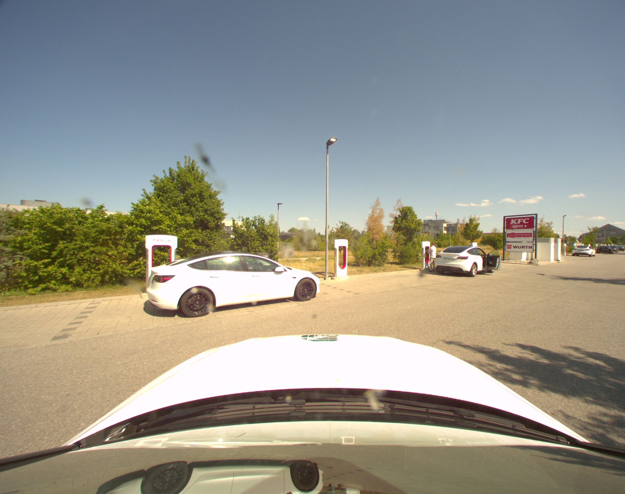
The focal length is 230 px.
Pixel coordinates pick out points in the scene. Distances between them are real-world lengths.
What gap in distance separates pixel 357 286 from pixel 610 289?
904cm

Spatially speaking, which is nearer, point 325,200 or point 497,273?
point 325,200

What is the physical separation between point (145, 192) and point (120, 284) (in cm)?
440

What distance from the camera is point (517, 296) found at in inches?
290

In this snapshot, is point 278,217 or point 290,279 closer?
point 290,279

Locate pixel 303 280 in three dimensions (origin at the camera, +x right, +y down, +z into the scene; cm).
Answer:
(-40, 101, 685)

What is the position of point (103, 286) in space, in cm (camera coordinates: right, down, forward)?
(-752, 142, 825)

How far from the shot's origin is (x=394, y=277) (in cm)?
1167

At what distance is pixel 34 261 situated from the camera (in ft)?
22.6

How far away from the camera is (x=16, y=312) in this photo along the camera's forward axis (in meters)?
5.41

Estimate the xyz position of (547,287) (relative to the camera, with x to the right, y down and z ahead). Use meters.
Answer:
(8.65, 1.55, 8.77)

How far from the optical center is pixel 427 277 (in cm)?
1166

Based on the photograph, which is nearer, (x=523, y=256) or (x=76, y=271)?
(x=76, y=271)

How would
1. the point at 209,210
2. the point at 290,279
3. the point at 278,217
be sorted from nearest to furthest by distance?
the point at 290,279 < the point at 209,210 < the point at 278,217

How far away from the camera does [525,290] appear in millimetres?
8214

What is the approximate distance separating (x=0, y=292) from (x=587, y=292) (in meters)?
18.6

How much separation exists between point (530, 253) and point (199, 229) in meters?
29.6

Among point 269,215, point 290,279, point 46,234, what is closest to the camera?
point 290,279

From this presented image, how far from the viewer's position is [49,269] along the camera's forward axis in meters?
7.07

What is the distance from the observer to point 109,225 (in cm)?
787

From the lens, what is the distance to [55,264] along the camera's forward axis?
7.62m

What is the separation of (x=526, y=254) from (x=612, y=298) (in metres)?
19.7

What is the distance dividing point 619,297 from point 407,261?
1101 cm
